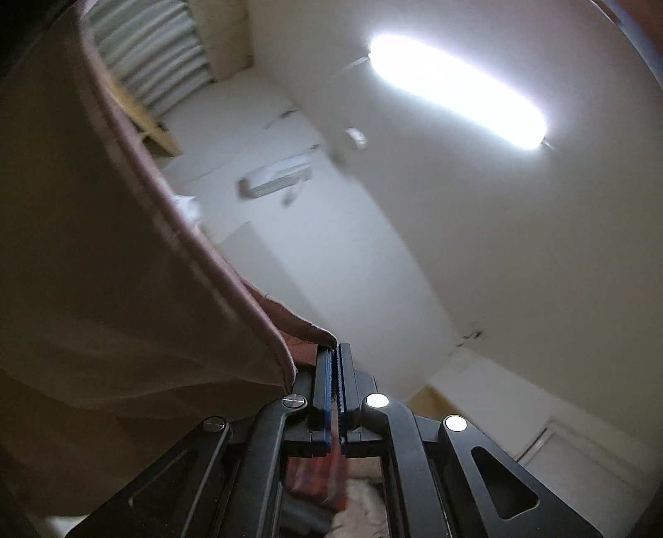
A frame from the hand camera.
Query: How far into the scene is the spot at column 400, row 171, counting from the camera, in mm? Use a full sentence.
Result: The distance between the lens and the spot at column 400, row 171 is 889 mm.
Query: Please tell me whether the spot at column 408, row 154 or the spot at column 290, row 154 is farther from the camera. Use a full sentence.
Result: Between the spot at column 408, row 154 and the spot at column 290, row 154, the object deeper in the scene is the spot at column 290, row 154.
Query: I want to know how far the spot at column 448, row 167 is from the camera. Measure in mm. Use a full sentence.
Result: The depth of the spot at column 448, row 167 is 670 mm.
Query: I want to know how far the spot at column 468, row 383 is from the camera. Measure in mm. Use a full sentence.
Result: The camera is separated from the spot at column 468, row 383 by 1247 mm.
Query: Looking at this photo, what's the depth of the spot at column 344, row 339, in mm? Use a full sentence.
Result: The spot at column 344, row 339 appears at a camera distance of 1319 mm.
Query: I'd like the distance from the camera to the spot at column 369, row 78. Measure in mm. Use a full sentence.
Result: The depth at the spot at column 369, row 78 is 606 mm.
